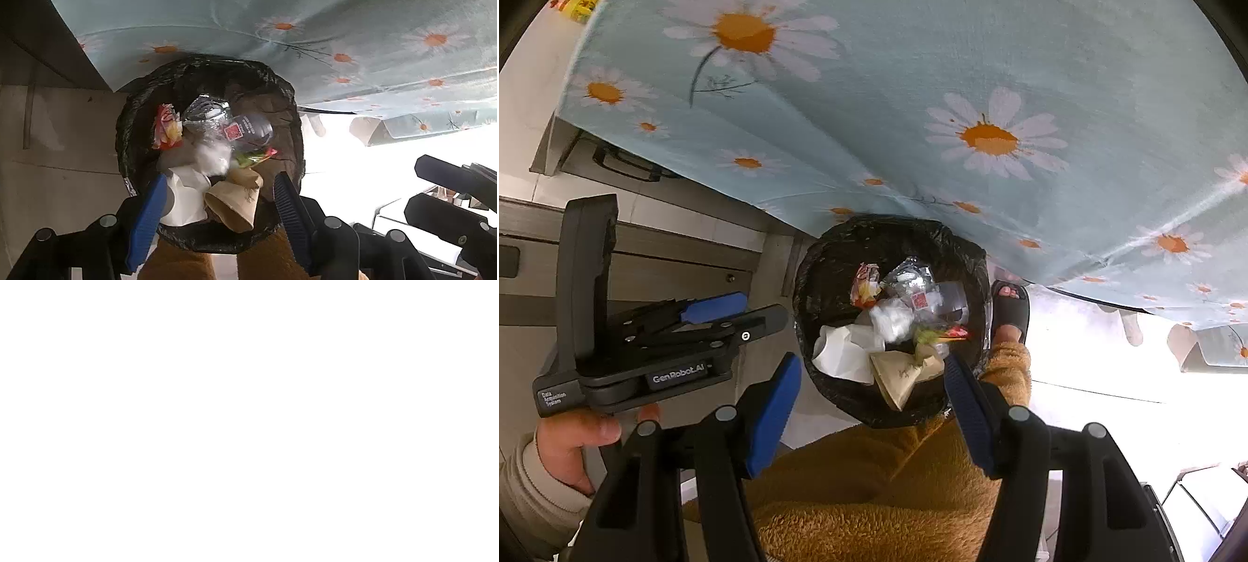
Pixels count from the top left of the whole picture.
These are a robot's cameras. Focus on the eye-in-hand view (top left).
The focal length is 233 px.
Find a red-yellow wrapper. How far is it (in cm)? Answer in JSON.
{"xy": [167, 127], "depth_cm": 31.3}
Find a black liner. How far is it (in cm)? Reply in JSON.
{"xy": [131, 131], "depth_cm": 23.4}
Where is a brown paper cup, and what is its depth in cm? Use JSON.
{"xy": [236, 207], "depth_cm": 27.4}
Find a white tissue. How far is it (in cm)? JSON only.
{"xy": [186, 199], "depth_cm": 26.3}
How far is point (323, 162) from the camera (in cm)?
99.9
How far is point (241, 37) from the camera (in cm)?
20.1
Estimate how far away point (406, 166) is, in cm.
127.4
